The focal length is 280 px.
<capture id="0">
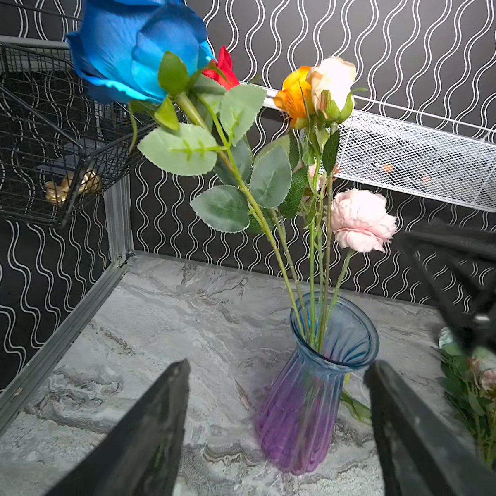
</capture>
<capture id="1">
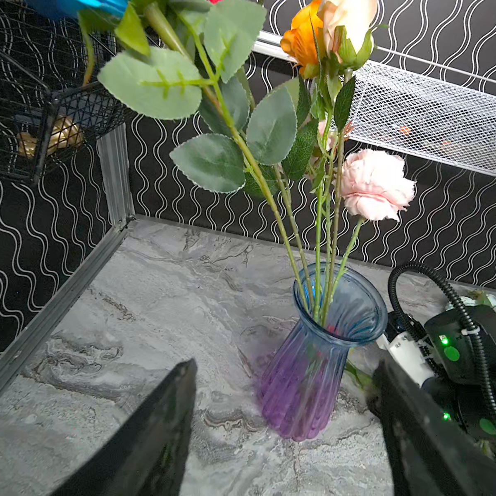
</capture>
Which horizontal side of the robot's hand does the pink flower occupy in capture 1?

right

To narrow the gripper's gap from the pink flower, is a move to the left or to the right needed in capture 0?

right

